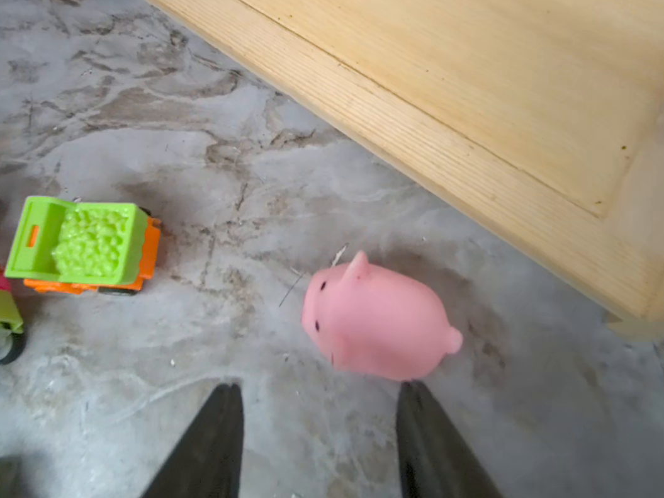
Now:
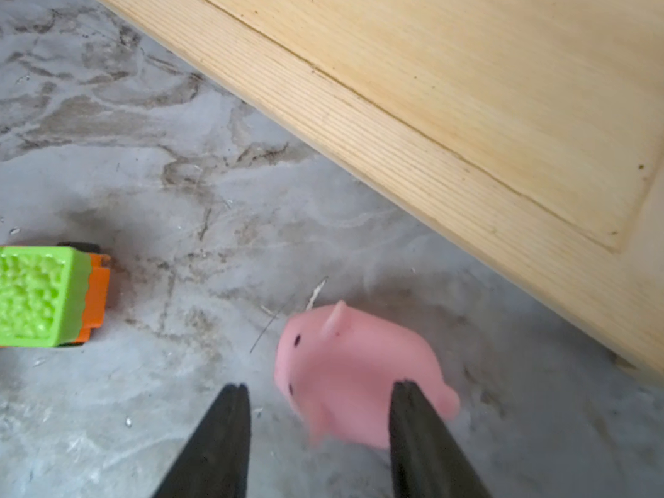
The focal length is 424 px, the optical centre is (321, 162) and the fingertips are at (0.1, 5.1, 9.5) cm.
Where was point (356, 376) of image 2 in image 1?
[373, 320]
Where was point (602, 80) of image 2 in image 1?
[590, 75]
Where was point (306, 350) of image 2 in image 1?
[330, 293]
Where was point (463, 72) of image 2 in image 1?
[468, 67]
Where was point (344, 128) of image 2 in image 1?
[366, 111]
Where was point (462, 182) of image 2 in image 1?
[467, 157]
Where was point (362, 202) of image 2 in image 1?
[380, 180]
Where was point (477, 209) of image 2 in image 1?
[479, 179]
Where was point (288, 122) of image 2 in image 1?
[317, 106]
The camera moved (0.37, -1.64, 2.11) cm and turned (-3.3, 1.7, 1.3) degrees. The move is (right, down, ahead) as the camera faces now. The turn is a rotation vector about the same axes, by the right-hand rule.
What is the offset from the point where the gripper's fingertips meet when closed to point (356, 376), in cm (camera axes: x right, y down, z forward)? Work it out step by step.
In image 1: (373, 320)
Lens distortion: small
Without the rotation = (373, 320) rotated by (3.3, -1.7, -1.3) degrees = (363, 291)
Parallax in y = 291 - 376 = -85 px
Pixels from centre = 291 - 162 = 129 px
Depth = (focal length * move down - pixels from centre * move ahead) / parallax = (424 * (-1.64) - 129 * 2.11) / (-85) = (-695.36 - 272.19) / (-85) = -967.55 / (-85) = 11.4 cm
Right of the camera ~ 0.9 cm
Down from the camera ~ 5.4 cm
From the fingertips = (right, down, depth) - fingertips = (0.9, 5.4, 11.4) - (0.1, 5.1, 9.5) = (0.8, 0.3, 1.9) cm
Between the fingers? no
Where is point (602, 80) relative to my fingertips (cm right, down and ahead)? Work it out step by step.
In image 1: (590, 75)
Lens distortion: small
Without the rotation = (590, 75) rotated by (3.3, -1.7, -1.3) degrees = (574, 45)
Parallax in y = 45 - 80 = -35 px
Pixels from centre = 45 - 162 = -117 px
Depth = (focal length * move down - pixels from centre * move ahead) / parallax = (424 * (-1.64) - (-117) * 2.11) / (-35) = (-695.36 - (-246.87)) / (-35) = -448.49 / (-35) = 12.8 cm
Right of the camera ~ 8.5 cm
Down from the camera ~ -2.3 cm
From the fingertips = (right, down, depth) - fingertips = (8.5, -2.3, 12.8) - (0.1, 5.1, 9.5) = (8.4, -7.4, 3.3) cm
Between the fingers? no
